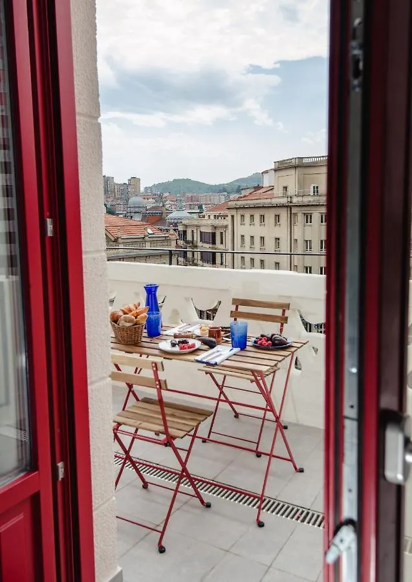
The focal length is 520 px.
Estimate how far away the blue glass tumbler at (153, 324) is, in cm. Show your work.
Edge pixels: (153, 311), (153, 338)
Physical size ≈ 14.4 cm
Size in the image = 338 - 311 = 27 px
Depth = focal length · physical size / size in the image = 520 · 14.4 / 27 = 277.3 cm
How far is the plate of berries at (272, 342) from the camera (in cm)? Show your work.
Edge pixels: (252, 344), (292, 342)
Physical size ≈ 20.3 cm
Size in the image = √((292 - 252)² + (344 - 342)²) = 40 px
Depth = focal length · physical size / size in the image = 520 · 20.3 / 40 = 263.9 cm
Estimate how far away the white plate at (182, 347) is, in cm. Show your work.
Edge pixels: (158, 346), (200, 346)
Physical size ≈ 21.1 cm
Size in the image = 200 - 158 = 42 px
Depth = focal length · physical size / size in the image = 520 · 21.1 / 42 = 261.2 cm
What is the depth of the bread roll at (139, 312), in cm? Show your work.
Edge pixels: (130, 313), (147, 310)
Physical size ≈ 9.4 cm
Size in the image = √((147 - 130)² + (313 - 310)²) = 17 px
Depth = focal length · physical size / size in the image = 520 · 9.4 / 17 = 287.5 cm
